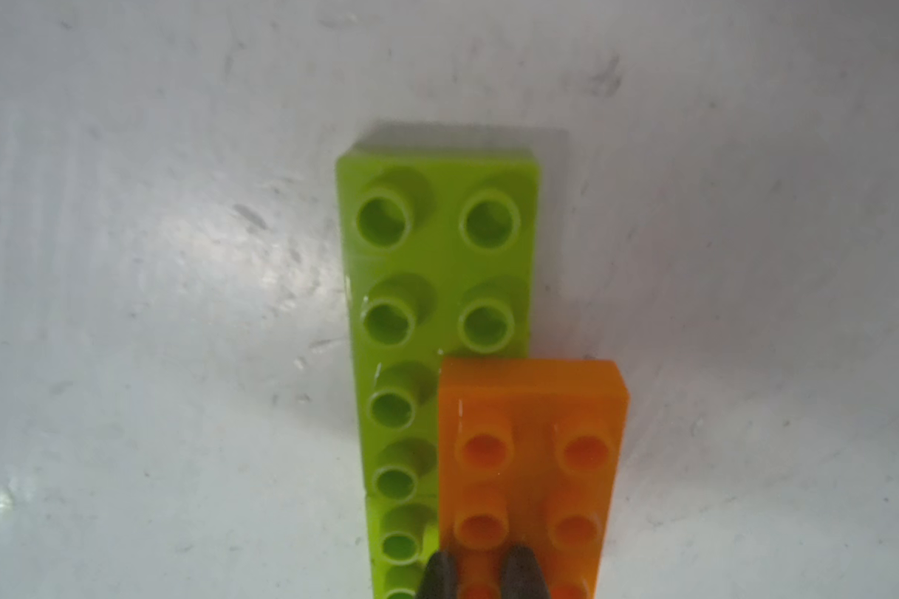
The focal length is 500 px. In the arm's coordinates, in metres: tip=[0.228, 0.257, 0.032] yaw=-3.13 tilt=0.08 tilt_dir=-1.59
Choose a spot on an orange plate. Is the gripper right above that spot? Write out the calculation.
Orange plate: at (531, 460)
Spot straight below the gripper: (450, 485)
Offset right in the picture ≈ 0.012 m
Offset up in the picture ≈ 0.025 m
Picture right, in the arm's axes = (cos(yaw), sin(yaw)) = (cos(-3.13), sin(-3.13)) = (-1.000, -0.012)
Picture up, in the arm's axes = (-sin(yaw), cos(yaw)) = (0.012, -1.000)
Move = offset right × picture right + offset up × picture up = 0.012 × (-1.000, -0.012) + 0.025 × (0.012, -1.000) = (-0.012, -0.025) m
Goal = tip + move = (0.228, 0.257) + (-0.012, -0.025) = (0.216, 0.232) m
Distance to move = √((-0.012)² + (-0.025)²) = 0.028 m
Lined up (within 0.02 m)? 0.028 ≥ 0.02, so no
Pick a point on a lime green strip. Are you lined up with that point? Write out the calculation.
Lime green strip: at (438, 255)
Spot straight below the gripper: (450, 485)
Offset right in the picture ≈ -0.003 m
Offset up in the picture ≈ 0.056 m
Picture right, in the arm's axes = (cos(yaw), sin(yaw)) = (cos(-3.13), sin(-3.13)) = (-1.000, -0.012)
Picture up, in the arm's axes = (-sin(yaw), cos(yaw)) = (0.012, -1.000)
Move = offset right × picture right + offset up × picture up = -0.003 × (-1.000, -0.012) + 0.056 × (0.012, -1.000) = (0.004, -0.056) m
Goal = tip + move = (0.228, 0.257) + (0.004, -0.056) = (0.232, 0.201) m
Distance to move = √(0.004² + (-0.056)²) = 0.056 m
Lined up (within 0.02 m)? 0.056 ≥ 0.02, so no
